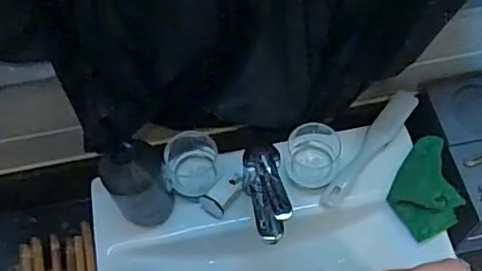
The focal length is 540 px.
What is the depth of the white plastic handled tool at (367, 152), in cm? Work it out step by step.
Opposite edges: (412, 92), (328, 207)
Real span across the view ≈ 20.0 cm
Span in the image = sqrt((412 - 328)^2 + (207 - 92)^2) = 142 px
Depth = focal length * real span / span in the image = 540 * 20.0 / 142 = 76.1 cm
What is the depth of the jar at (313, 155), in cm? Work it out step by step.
Opposite edges: (312, 122), (312, 189)
Real span across the view ≈ 9.3 cm
Span in the image = 189 - 122 = 67 px
Depth = focal length * real span / span in the image = 540 * 9.3 / 67 = 75.0 cm
